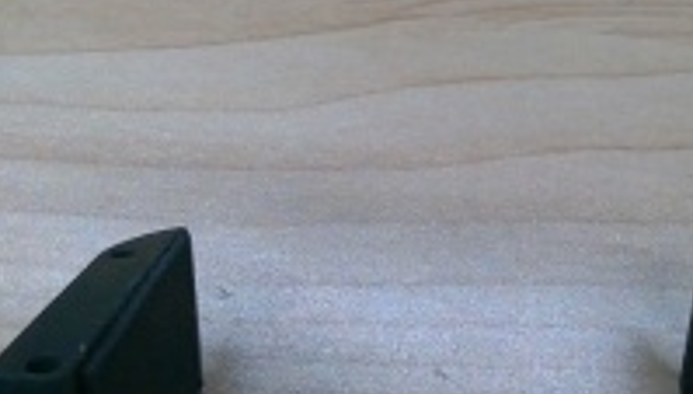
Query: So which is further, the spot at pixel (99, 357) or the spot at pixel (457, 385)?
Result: It's the spot at pixel (457, 385).
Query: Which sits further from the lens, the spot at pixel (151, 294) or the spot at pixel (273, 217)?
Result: The spot at pixel (273, 217) is more distant.
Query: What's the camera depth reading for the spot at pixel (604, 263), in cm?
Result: Estimated at 11.0 cm.
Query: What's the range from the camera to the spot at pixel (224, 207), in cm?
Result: Its depth is about 11.7 cm.
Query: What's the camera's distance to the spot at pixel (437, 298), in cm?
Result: Close to 10.8 cm.
